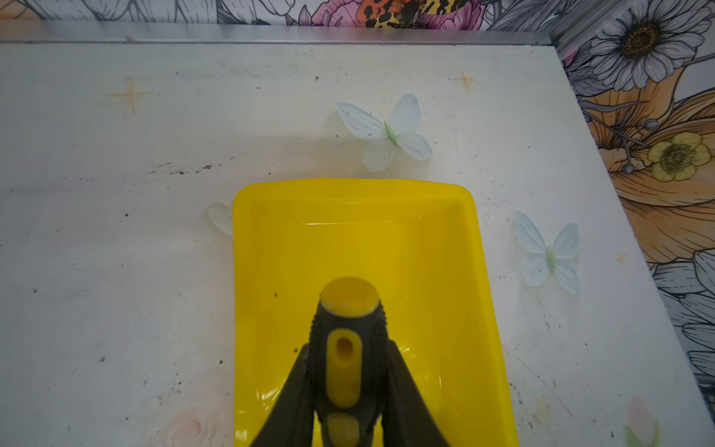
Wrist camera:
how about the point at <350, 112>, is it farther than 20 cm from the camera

Yes

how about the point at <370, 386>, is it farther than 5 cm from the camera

Yes

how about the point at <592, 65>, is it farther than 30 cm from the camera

Yes

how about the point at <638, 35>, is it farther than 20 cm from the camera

Yes

